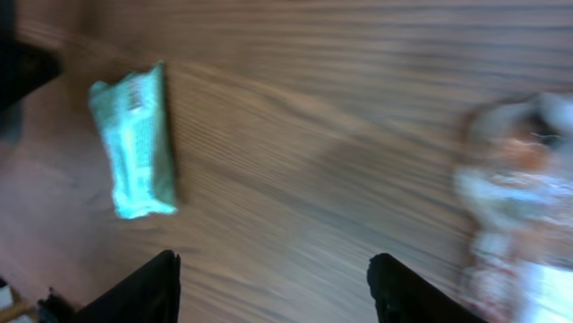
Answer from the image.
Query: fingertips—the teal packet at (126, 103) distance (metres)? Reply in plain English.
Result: The teal packet at (126, 103) lies roughly 0.214 m from the fingertips.
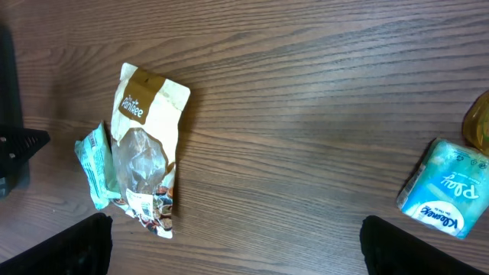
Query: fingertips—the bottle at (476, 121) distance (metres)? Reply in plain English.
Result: The bottle at (476, 121) lies roughly 0.239 m from the fingertips.
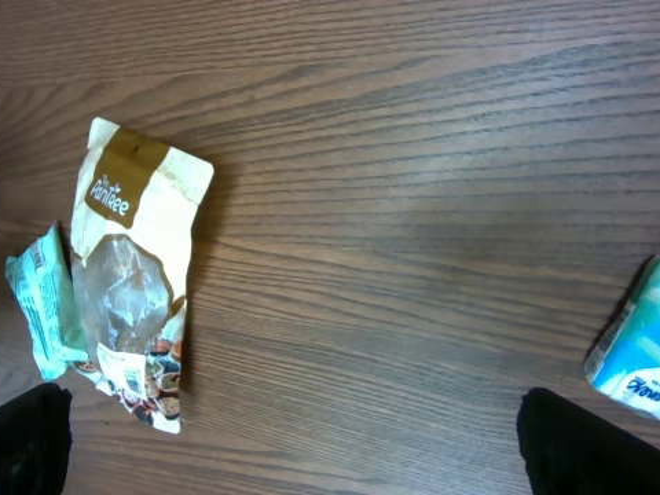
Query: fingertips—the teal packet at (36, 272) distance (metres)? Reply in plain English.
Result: The teal packet at (36, 272) lies roughly 0.383 m from the fingertips.
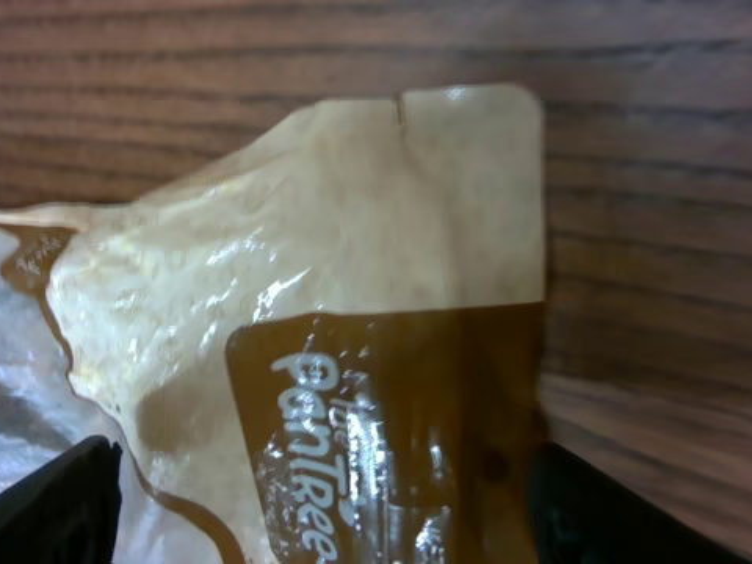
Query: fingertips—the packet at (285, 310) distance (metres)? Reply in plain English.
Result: The packet at (285, 310) lies roughly 0.038 m from the fingertips.
